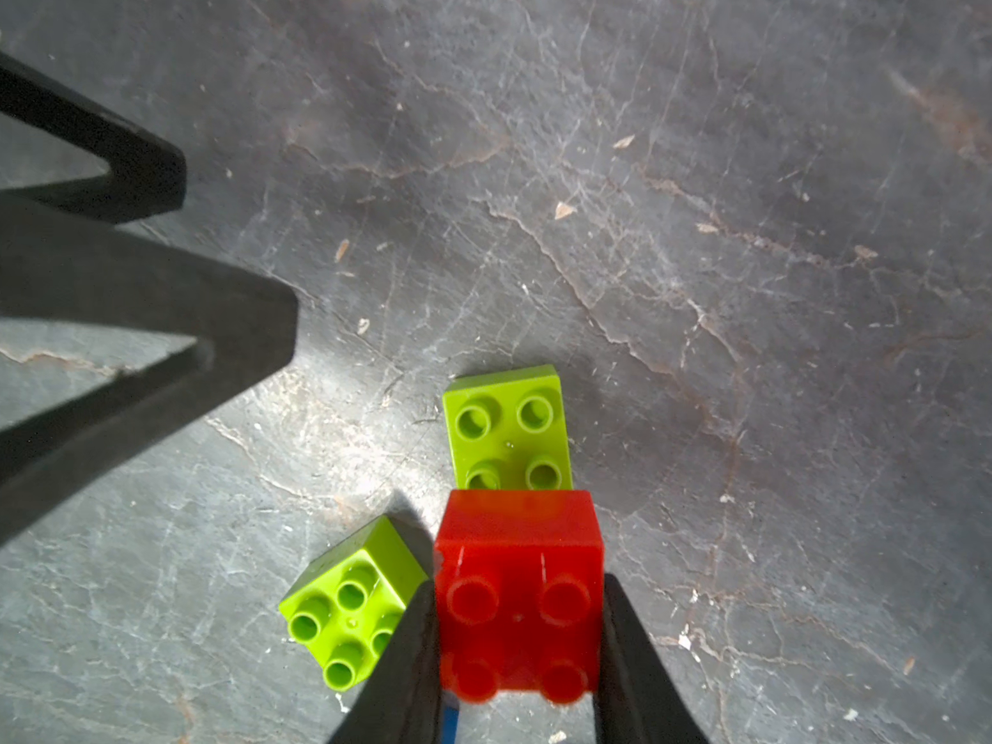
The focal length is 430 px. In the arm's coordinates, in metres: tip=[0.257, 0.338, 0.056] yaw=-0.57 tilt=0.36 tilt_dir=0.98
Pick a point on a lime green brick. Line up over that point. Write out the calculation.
Lime green brick: at (346, 600)
Spot straight below the gripper: (517, 619)
Offset right in the image ≈ -0.047 m
Offset up in the image ≈ -0.010 m (as if seen from straight overhead; perspective puts the point's pixel above the landing spot)
Image right, in the arm's axes = (cos(yaw), sin(yaw)) = (cos(-0.57), sin(-0.57)) = (0.842, -0.540)
Image up, in the arm's axes = (-sin(yaw), cos(yaw)) = (0.540, 0.842)
Move = offset right * image right + offset up * image up = -0.047 * (0.842, -0.540) + (-0.010) * (0.540, 0.842) = (-0.045, 0.017) m
New position = tip + move = (0.257, 0.338) + (-0.045, 0.017) = (0.212, 0.355) m
Distance to move = sqrt((-0.045)^2 + 0.017^2) = 0.048 m
Lined up already (within 0.02 m)? 0.048 >= 0.02, so no
